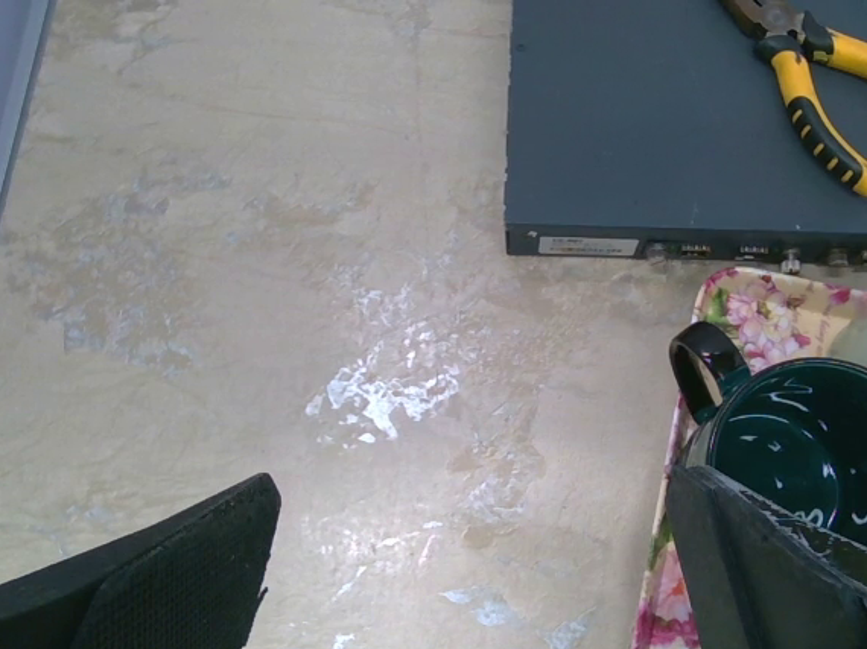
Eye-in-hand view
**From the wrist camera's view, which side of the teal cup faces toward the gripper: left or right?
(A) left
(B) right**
A

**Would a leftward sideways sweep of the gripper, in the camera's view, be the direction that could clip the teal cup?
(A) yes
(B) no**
B

